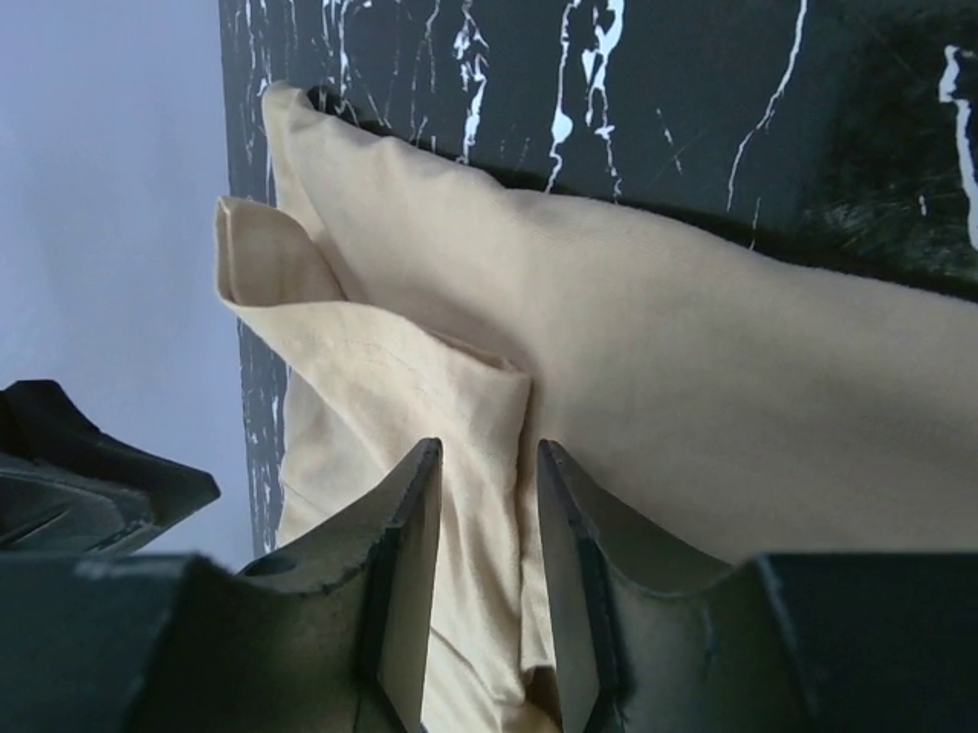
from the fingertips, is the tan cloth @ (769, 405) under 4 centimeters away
no
